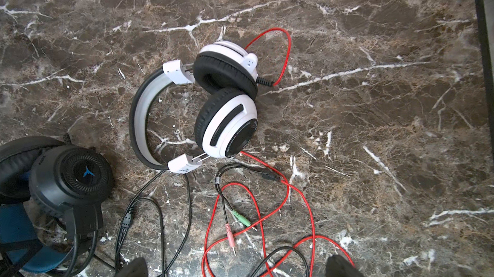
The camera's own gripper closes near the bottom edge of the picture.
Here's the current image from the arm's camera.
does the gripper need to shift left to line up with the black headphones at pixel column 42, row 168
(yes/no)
yes
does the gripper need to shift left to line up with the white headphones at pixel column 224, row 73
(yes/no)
yes
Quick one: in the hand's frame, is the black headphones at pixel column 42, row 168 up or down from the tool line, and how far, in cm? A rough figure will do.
3 centimeters down
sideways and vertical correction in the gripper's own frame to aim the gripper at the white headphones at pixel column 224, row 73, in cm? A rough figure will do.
1 centimeter to the left; 7 centimeters up
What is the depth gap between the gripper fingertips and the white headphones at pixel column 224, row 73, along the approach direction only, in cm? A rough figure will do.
20 centimeters
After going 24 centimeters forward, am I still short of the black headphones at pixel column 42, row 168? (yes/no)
no
